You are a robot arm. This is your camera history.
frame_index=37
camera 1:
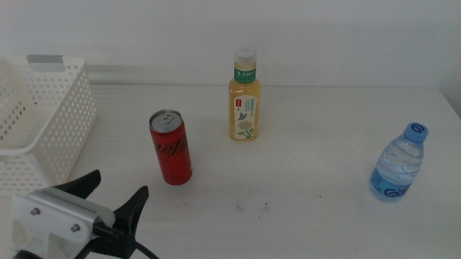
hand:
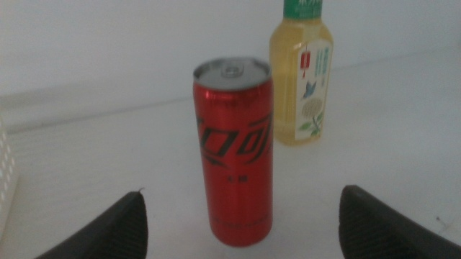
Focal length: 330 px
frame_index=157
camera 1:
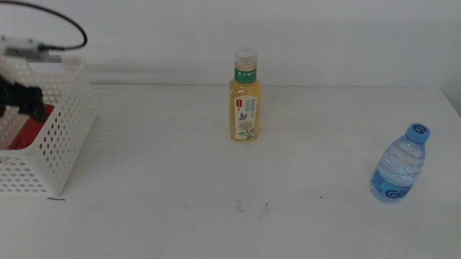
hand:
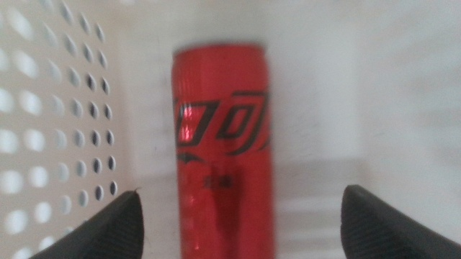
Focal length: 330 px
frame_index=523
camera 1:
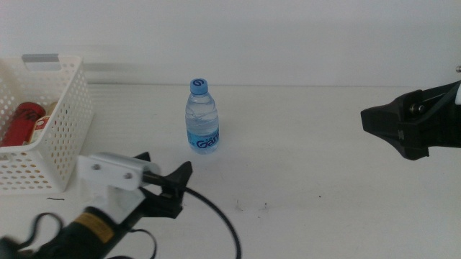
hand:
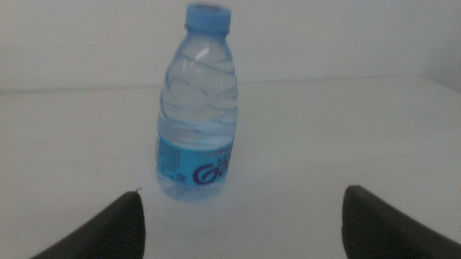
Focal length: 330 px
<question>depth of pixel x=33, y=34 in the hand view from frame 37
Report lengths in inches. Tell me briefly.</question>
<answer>Somewhere near 16.8 inches.</answer>
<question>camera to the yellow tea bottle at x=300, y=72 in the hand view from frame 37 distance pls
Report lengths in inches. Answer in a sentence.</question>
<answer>I'd say 13.8 inches.</answer>
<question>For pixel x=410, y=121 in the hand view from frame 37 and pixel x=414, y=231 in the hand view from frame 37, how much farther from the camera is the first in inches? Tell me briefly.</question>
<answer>Around 14.2 inches, I think.</answer>
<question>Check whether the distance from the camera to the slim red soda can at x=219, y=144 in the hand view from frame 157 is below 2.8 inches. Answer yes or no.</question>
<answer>No.</answer>
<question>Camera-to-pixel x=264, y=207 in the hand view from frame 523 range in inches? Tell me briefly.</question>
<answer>Maybe 11.7 inches.</answer>
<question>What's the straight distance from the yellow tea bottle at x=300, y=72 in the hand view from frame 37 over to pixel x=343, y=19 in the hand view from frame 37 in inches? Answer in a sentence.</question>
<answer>My estimate is 11.8 inches.</answer>
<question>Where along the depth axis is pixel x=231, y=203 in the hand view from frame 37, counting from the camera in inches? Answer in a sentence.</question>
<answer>It's roughly 9.5 inches from the lens.</answer>
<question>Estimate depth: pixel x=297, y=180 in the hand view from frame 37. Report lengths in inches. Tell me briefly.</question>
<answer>Approximately 13.8 inches.</answer>
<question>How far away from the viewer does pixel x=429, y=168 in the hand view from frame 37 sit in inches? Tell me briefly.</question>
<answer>About 14.1 inches.</answer>
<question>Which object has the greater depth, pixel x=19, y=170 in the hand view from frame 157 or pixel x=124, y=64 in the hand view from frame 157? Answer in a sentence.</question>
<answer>Pixel x=124, y=64 in the hand view from frame 157 is more distant.</answer>
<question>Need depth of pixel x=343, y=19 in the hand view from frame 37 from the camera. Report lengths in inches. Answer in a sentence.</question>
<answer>It's about 23.1 inches away.</answer>
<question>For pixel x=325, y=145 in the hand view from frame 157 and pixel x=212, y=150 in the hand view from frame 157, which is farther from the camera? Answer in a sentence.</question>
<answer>The farther one is pixel x=325, y=145 in the hand view from frame 157.</answer>
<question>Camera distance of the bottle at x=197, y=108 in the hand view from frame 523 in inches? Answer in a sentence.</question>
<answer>I'd say 9.2 inches.</answer>
